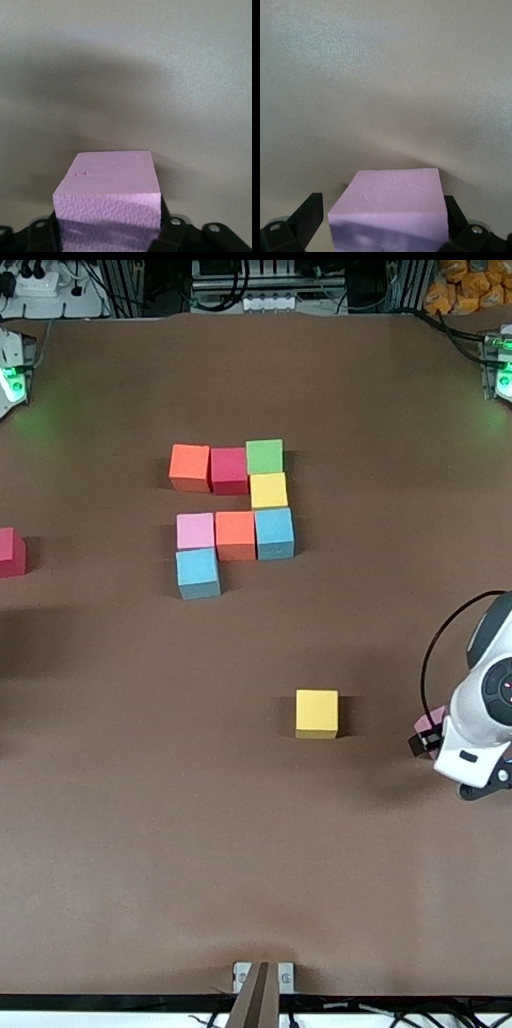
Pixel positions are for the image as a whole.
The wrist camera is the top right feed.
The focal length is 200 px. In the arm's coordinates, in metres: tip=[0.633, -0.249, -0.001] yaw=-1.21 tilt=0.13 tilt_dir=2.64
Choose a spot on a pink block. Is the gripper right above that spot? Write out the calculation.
Pink block: at (391, 197)
Going straight down, the gripper lands at: (383, 201)
Error right in the image ≈ 0.013 m
Error up in the image ≈ 0.029 m
Image right, in the arm's axes = (cos(yaw), sin(yaw)) = (cos(-1.21), sin(-1.21)) = (0.353, -0.936)
Image up, in the arm's axes = (-sin(yaw), cos(yaw)) = (0.936, 0.353)
Move = error right * image right + error up * image up = 0.013 * (0.353, -0.936) + 0.029 * (0.936, 0.353) = (0.032, -0.002) m
Goal = tip + move = (0.633, -0.249) + (0.032, -0.002) = (0.665, -0.251) m
Length of the move = sqrt(0.032^2 + (-0.002)^2) = 0.032 m
Lined up (within 0.02 m)? 0.032 >= 0.02, so no
